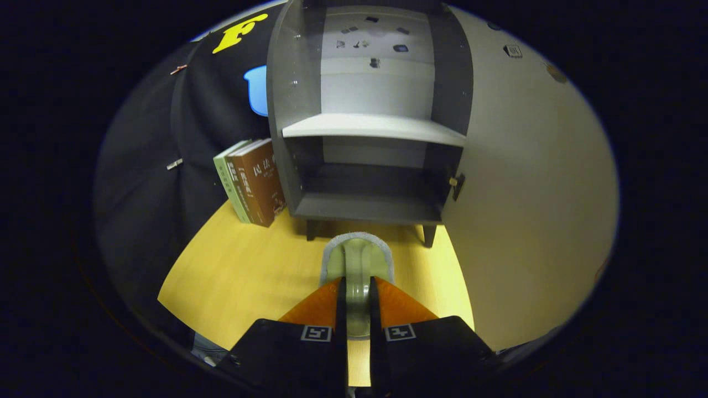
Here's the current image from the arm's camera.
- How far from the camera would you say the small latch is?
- 29.7 cm
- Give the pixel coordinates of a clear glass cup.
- can't see any clear glass cup
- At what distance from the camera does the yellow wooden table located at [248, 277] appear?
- 35.4 cm
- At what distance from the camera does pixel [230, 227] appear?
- 49.9 cm
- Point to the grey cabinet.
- [367, 207]
